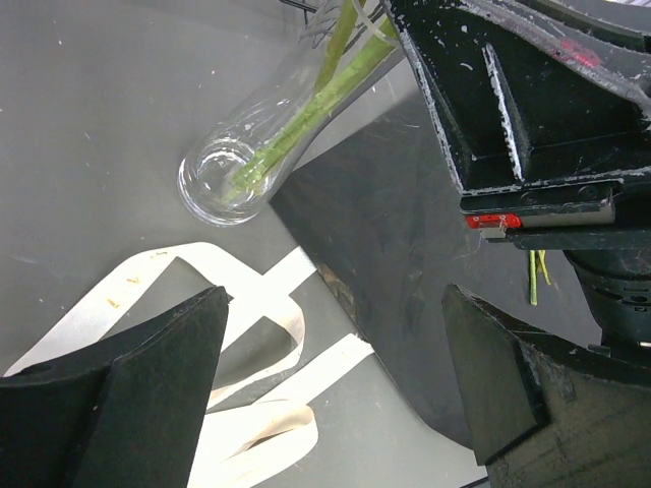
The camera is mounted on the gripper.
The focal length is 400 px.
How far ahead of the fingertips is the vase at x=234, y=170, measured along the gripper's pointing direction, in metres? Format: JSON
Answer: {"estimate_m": 0.166}
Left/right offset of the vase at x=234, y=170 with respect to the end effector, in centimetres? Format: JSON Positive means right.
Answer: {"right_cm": -7.9}
